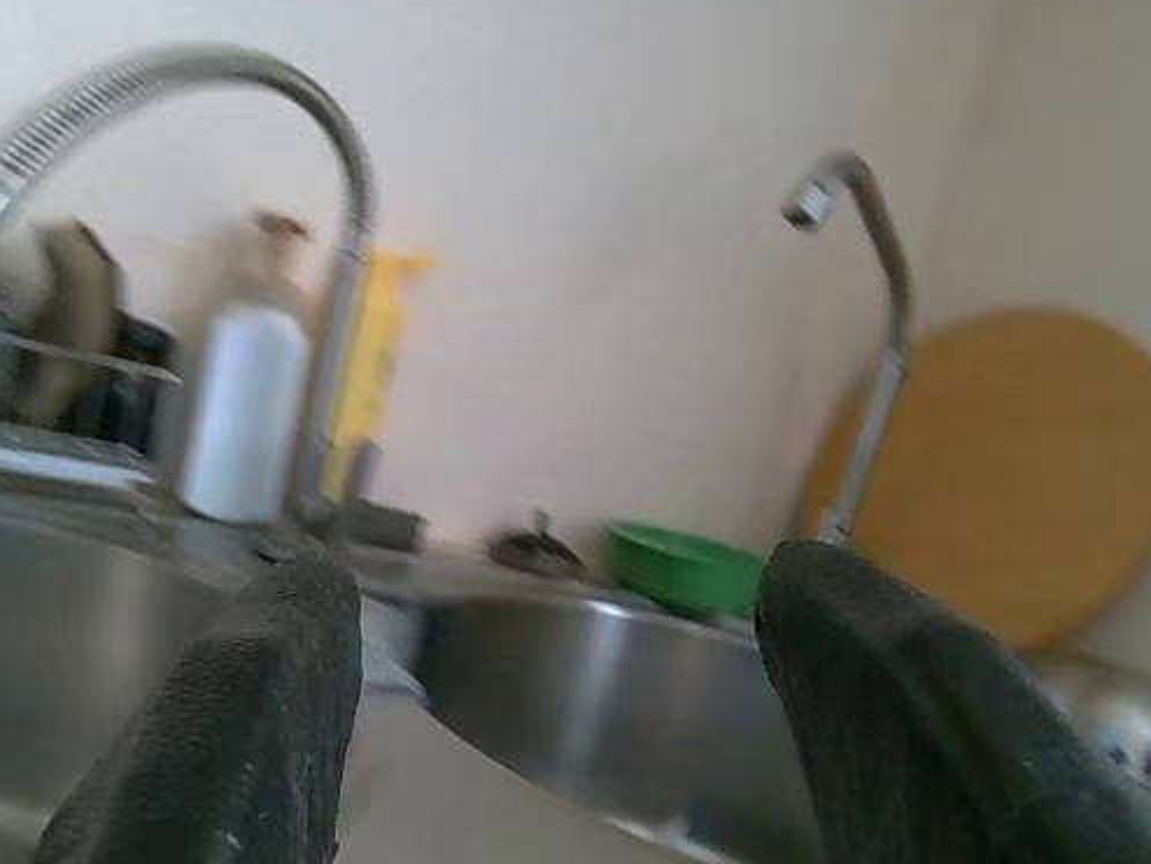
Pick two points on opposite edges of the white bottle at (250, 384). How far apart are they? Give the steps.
Actual size ≈ 19.0 cm
Edges: (225, 521), (282, 217)
Size in the image = √((282 − 225)² + (521 − 217)²) = 309 px
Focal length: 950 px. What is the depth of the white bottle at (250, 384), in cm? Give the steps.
Distance = focal length × actual size ÷ size in the image = 950 × 19.0 ÷ 309 = 58.4 cm
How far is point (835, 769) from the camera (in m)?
0.082
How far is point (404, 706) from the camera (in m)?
0.366
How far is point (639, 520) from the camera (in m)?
0.801
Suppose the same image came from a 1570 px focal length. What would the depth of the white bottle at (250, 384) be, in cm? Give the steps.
Distance = focal length × actual size ÷ size in the image = 1570 × 19.0 ÷ 309 = 96.5 cm
